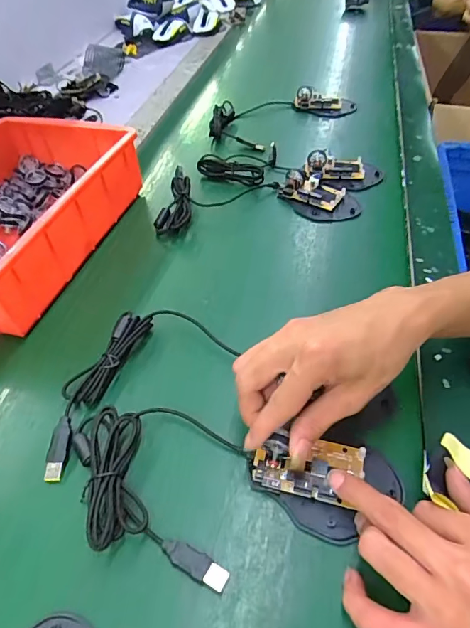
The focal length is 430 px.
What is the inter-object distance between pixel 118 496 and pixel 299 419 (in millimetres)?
138

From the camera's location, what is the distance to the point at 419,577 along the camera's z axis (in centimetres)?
23.0

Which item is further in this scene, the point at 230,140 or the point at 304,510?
the point at 230,140

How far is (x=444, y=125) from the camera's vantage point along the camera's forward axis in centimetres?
87.5

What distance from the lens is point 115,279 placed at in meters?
0.496

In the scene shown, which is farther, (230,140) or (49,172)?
(230,140)

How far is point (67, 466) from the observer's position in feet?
1.089

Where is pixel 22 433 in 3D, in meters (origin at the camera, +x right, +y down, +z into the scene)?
(-0.173, 0.097, 0.353)

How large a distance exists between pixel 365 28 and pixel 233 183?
0.733 meters

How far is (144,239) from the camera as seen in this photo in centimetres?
51.0

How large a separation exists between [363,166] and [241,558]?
49.7 cm

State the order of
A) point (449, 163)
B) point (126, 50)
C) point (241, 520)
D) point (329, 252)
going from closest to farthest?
point (241, 520) < point (329, 252) < point (449, 163) < point (126, 50)

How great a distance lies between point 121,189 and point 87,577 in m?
0.399

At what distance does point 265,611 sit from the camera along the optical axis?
0.272m

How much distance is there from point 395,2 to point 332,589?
1349mm

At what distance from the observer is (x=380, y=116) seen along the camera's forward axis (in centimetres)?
70.1

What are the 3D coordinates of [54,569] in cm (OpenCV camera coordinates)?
(-12.1, 17.1, 29.3)

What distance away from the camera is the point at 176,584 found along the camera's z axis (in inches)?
11.04

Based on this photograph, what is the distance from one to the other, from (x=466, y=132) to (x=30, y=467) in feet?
3.286

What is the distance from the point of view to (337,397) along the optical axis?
29.4 cm

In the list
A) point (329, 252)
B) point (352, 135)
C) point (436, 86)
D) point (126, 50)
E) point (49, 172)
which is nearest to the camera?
point (329, 252)

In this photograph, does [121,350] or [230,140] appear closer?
[121,350]

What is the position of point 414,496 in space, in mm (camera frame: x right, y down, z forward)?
(133, 135, 321)
